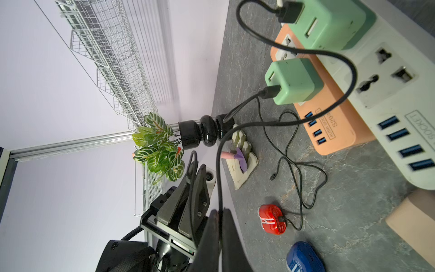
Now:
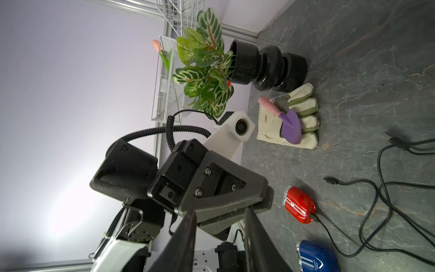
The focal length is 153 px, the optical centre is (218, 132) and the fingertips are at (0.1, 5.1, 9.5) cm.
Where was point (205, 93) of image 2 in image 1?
[162, 161]
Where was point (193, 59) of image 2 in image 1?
[147, 142]
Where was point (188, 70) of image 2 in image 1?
[142, 149]
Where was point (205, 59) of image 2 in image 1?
[156, 139]
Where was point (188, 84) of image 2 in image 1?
[148, 160]
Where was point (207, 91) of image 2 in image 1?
[163, 159]
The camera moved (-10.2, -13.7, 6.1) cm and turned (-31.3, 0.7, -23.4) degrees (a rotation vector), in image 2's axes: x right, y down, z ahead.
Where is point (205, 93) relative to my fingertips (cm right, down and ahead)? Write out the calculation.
In image 1: (162, 161)
Lens distortion: small, but non-square pixels can throw off triangulation
Estimated depth ~ 31.7 cm
Right of the camera ~ -2.7 cm
Down from the camera ~ -7.6 cm
From the fingertips = (right, down, depth) - fingertips = (-2.7, -7.6, 31.7) - (0.1, 5.1, 9.5) = (-2.8, -12.7, 22.2) cm
Between the fingers? no
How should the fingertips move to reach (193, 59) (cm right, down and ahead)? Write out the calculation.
In image 1: (147, 142)
Lens distortion: small, but non-square pixels can throw off triangulation
Estimated depth ~ 28.0 cm
Right of the camera ~ -4.6 cm
Down from the camera ~ -12.4 cm
From the fingertips = (right, down, depth) - fingertips = (-4.6, -12.4, 28.0) - (0.1, 5.1, 9.5) = (-4.7, -17.5, 18.5) cm
Between the fingers? no
